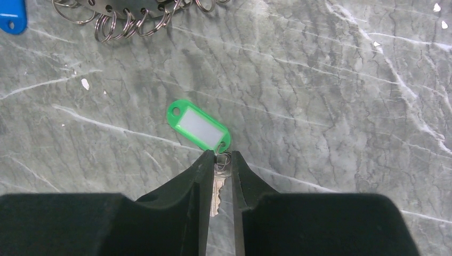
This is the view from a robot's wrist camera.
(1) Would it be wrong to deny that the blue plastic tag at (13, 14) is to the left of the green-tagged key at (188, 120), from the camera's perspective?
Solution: yes
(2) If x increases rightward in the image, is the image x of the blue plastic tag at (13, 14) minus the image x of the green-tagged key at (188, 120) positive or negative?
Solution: negative
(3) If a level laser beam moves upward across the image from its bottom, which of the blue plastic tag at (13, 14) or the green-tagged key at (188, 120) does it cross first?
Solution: the green-tagged key
